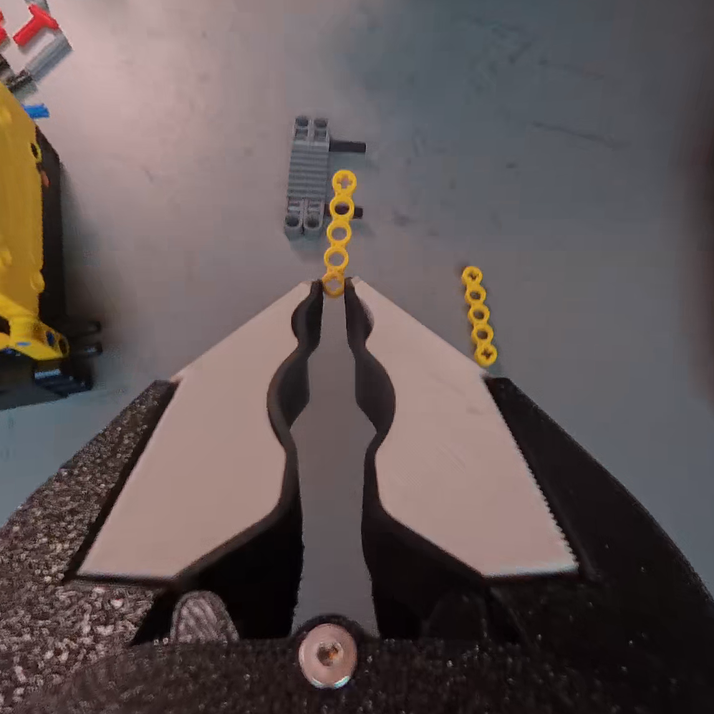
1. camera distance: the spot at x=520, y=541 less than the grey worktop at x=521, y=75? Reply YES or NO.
YES
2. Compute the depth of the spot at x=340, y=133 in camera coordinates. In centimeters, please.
22 cm
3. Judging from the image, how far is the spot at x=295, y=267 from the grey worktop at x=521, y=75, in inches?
6 in
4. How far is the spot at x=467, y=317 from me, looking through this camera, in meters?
0.20 m
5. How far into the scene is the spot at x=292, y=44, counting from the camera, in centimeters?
23 cm
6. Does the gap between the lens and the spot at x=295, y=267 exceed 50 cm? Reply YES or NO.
NO
